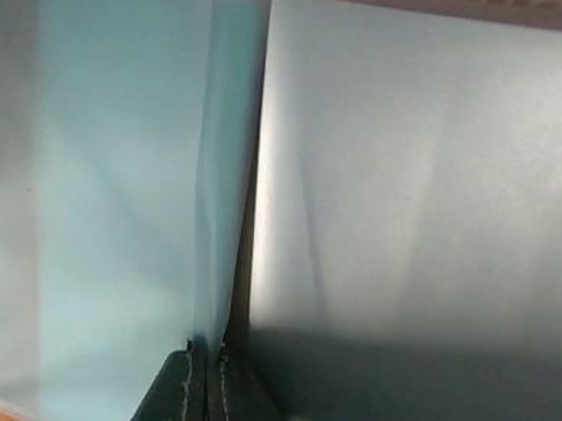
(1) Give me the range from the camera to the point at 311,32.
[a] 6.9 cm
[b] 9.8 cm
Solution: a
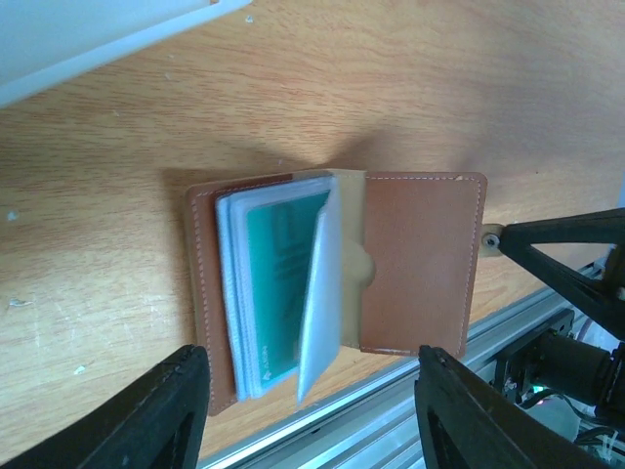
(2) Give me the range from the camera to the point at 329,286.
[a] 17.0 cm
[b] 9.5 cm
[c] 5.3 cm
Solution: a
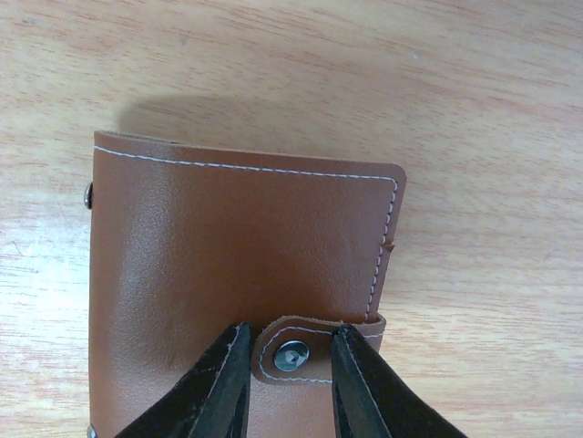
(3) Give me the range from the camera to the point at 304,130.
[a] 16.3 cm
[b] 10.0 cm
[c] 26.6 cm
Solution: b
